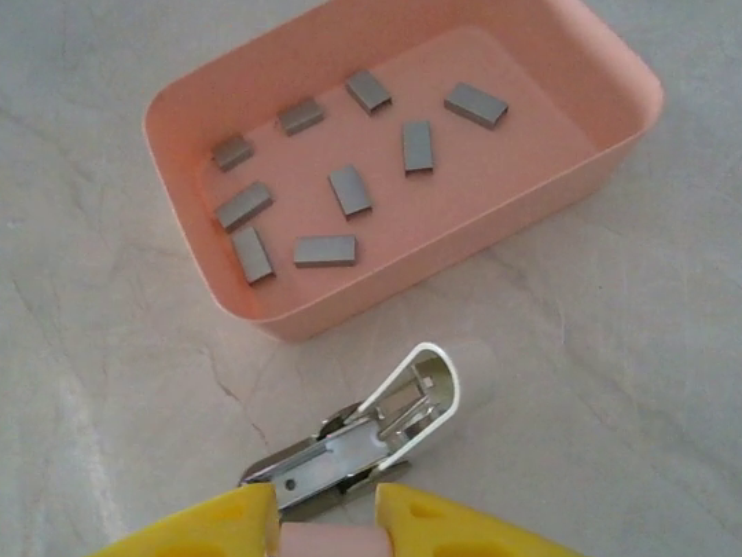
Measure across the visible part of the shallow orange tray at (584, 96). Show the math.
True span: about 18.3 cm
Edges: (186, 237), (604, 24)
Span in pixels = sqrt((604 - 186)^2 + (237 - 24)^2) = 469 px
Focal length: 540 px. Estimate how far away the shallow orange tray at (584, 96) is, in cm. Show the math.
Distance from the camera = focal length * true span / span in pixels = 540 * 18.3 / 469 = 21.1 cm
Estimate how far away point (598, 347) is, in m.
0.206
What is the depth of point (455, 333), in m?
0.218
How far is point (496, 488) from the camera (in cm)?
19.4
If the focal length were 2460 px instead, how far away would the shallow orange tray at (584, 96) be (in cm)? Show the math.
Distance from the camera = focal length * true span / span in pixels = 2460 * 18.3 / 469 = 96.0 cm
